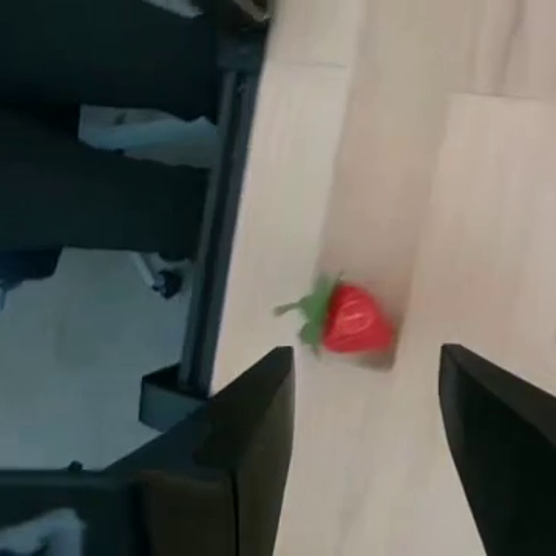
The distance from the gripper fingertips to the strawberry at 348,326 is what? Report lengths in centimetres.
Roughly 10 cm.

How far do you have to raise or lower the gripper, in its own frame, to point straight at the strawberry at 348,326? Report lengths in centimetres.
4 cm down.

